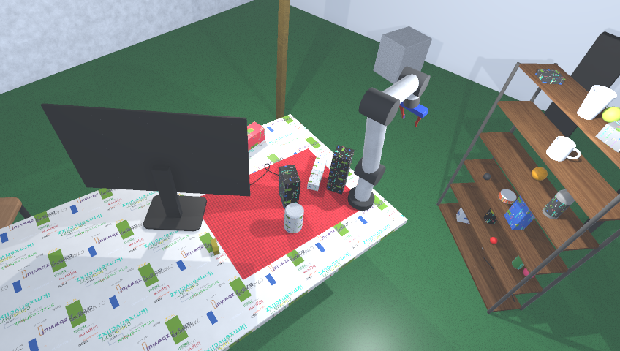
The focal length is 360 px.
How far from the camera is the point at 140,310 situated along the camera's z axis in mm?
1169

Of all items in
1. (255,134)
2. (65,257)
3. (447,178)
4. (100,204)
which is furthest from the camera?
(447,178)

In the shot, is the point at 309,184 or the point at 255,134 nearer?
the point at 309,184

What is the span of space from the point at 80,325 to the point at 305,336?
104.0 cm

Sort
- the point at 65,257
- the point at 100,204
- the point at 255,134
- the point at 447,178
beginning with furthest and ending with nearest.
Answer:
the point at 447,178
the point at 255,134
the point at 100,204
the point at 65,257

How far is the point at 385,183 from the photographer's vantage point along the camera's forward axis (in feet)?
8.512

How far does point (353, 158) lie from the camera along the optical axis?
8.997 feet

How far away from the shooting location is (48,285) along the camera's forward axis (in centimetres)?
119.7

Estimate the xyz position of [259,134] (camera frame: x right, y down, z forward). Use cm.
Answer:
(-24.6, -19.7, 172.6)

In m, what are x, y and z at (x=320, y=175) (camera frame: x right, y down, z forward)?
(0.048, -0.002, 1.609)

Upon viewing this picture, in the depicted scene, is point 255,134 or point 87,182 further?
point 255,134

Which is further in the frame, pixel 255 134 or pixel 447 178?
pixel 447 178

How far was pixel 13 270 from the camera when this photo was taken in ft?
4.001

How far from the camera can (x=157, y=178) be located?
124.4 cm

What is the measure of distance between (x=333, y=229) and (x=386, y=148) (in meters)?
1.557

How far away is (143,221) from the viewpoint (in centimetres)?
139.0

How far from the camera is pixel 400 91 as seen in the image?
46.46 inches

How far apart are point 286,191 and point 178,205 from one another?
1.370ft

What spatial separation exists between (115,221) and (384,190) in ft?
5.686

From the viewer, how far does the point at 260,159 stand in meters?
1.696

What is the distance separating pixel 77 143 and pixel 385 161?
2.083 meters

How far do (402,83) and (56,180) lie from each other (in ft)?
7.535

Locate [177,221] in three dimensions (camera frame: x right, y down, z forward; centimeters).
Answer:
(-52.3, 18.0, 140.4)
